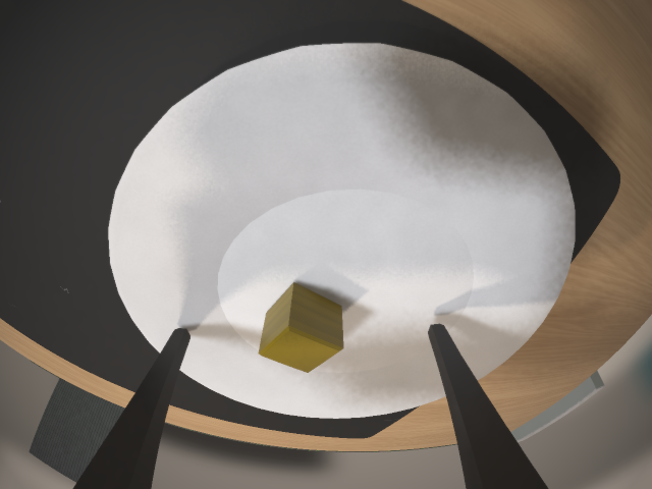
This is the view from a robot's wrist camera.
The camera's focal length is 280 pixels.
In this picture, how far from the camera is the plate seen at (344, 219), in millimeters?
89 mm
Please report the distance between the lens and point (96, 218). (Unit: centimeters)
9.2 cm
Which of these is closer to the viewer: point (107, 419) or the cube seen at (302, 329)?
the cube seen at (302, 329)
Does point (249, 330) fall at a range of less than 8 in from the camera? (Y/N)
Y
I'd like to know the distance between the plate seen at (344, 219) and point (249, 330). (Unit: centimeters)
7.2 cm
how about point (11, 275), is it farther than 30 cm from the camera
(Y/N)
N
